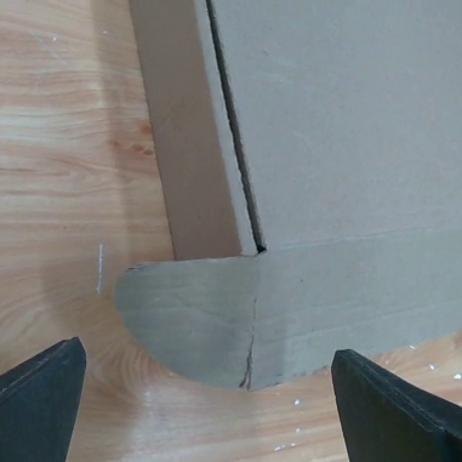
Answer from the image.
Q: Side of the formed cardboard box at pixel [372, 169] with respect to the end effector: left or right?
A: right
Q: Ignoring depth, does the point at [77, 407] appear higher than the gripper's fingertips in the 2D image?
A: no
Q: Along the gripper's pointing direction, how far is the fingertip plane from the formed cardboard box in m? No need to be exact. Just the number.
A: 0.09
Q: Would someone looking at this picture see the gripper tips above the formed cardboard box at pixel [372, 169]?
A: no
